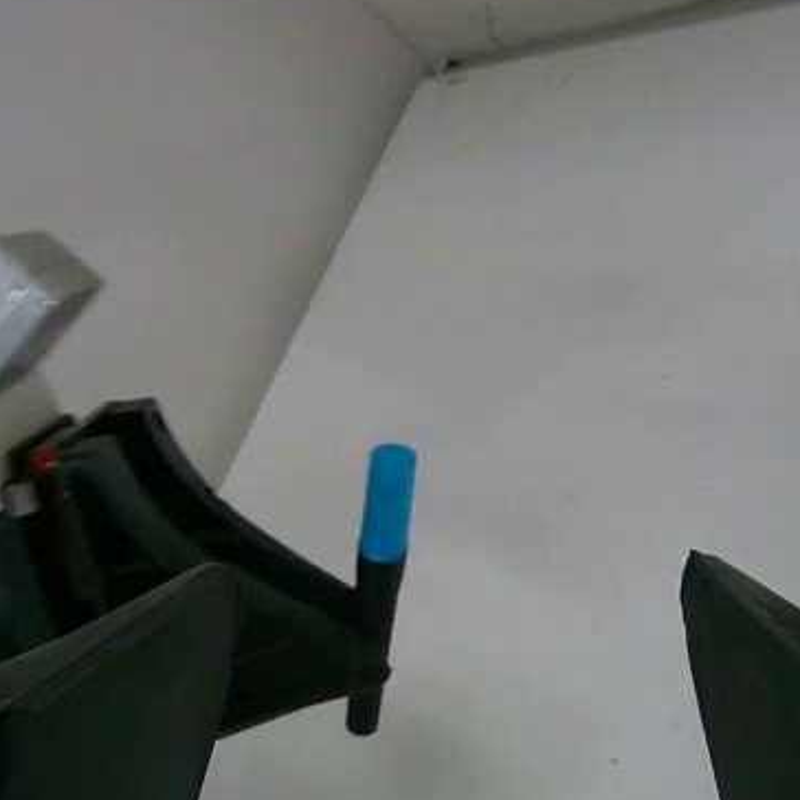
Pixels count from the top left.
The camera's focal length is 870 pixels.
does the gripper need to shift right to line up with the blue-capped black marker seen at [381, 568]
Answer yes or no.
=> no
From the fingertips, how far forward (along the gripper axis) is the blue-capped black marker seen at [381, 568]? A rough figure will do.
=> 7 cm along the approach axis.
